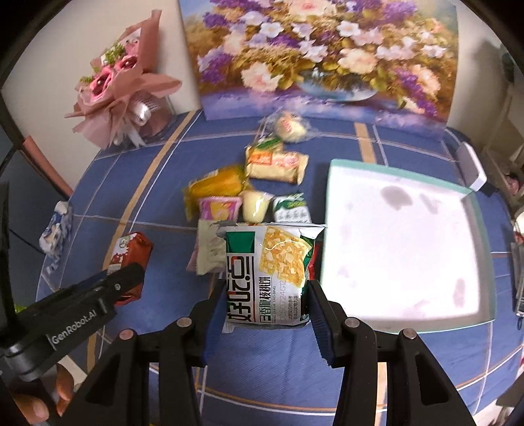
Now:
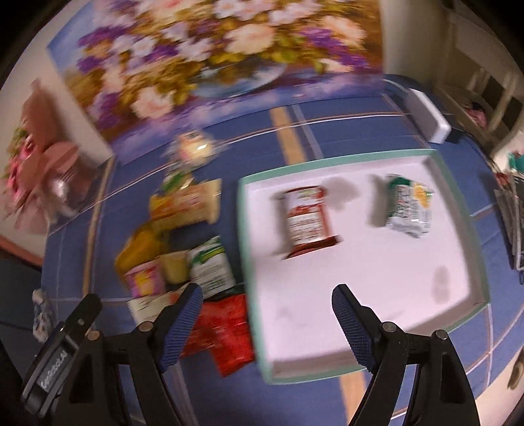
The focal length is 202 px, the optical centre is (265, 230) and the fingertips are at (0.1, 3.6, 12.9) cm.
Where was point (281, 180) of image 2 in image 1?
[360, 173]
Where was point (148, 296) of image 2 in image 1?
[222, 221]
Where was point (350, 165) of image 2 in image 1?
[410, 181]
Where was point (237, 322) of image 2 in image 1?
[310, 264]
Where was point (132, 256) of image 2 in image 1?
[212, 186]
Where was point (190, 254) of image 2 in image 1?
[276, 199]
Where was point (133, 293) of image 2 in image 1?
[204, 215]
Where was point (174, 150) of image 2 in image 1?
[274, 120]
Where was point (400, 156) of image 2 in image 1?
[447, 187]
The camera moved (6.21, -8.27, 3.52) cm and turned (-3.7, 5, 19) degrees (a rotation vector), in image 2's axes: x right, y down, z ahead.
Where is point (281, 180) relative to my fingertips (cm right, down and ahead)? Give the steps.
In image 1: (360, 173)
Lens distortion: too large to triangulate
Depth ≈ 25.1 cm
Right of the camera ≈ 2.1 cm
Down from the camera ≈ -6.4 cm
Offset = (right, down, depth) - fingertips = (2.1, -6.4, 25.1) - (0.1, 3.6, 12.9) = (2.0, -10.0, 12.2) cm
Between the fingers? no
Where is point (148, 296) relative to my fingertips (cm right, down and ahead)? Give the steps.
In image 1: (222, 221)
Lens distortion: too large to triangulate
Depth ≈ 20.0 cm
Right of the camera ≈ -13.7 cm
Down from the camera ≈ 7.7 cm
Offset = (right, down, depth) - fingertips = (-13.7, 7.7, 20.0) - (0.1, 3.6, 12.9) = (-13.8, 4.1, 7.1) cm
Between the fingers? no
